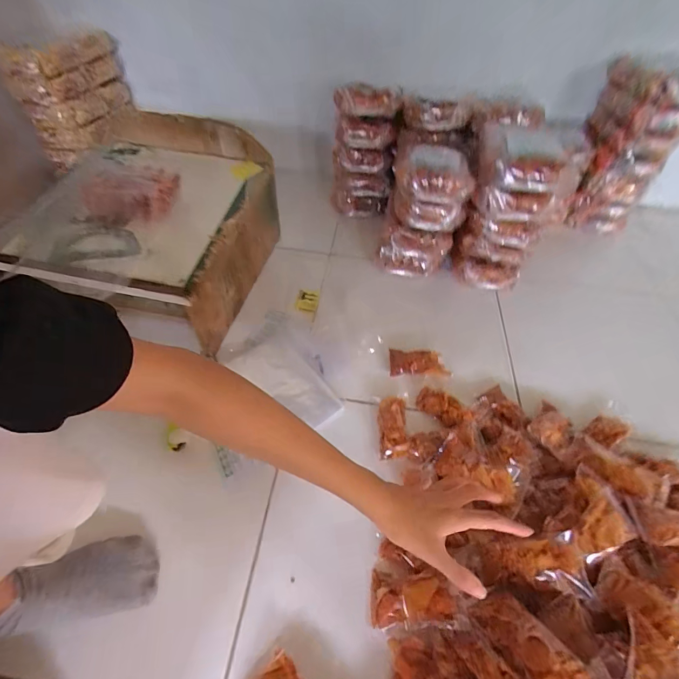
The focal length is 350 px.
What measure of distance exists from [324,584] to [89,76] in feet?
3.998

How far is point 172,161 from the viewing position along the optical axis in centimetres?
75.3

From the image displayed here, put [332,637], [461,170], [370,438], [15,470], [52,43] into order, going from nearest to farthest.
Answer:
[15,470] < [332,637] < [370,438] < [461,170] < [52,43]

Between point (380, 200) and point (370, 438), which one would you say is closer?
point (370, 438)

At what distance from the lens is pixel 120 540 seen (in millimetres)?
449

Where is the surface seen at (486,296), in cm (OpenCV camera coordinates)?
(33.4, -9.7, 78.9)

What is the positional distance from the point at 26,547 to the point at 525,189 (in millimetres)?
844

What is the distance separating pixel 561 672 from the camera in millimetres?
325

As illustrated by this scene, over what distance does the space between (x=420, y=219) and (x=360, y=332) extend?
0.270m

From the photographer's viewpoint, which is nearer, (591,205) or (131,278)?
(131,278)

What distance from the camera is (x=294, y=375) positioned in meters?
0.613

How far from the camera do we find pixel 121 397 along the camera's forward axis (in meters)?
0.244

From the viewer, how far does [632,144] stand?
0.808 metres

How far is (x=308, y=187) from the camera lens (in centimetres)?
116.6

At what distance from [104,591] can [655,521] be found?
67.4 centimetres

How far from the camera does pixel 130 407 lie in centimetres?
25.4

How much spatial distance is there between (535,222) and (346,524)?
0.661 m

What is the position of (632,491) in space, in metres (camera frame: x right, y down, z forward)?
(0.402, 0.208, 0.476)

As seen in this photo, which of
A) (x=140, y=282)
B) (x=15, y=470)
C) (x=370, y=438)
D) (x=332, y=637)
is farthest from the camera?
(x=370, y=438)

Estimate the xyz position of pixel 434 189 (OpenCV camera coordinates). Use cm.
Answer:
(18.3, -29.1, 67.2)

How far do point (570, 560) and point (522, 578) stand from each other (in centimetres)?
5.7

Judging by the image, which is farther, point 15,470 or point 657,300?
point 657,300

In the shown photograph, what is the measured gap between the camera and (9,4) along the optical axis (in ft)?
2.424
